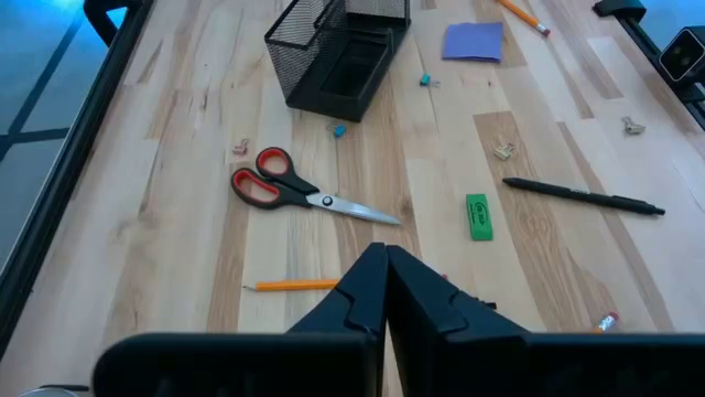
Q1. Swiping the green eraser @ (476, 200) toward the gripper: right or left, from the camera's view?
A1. Left.

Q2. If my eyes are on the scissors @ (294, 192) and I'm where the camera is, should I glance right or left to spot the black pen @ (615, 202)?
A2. Right.

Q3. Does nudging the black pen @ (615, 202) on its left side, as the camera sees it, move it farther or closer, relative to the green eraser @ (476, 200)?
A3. Farther.

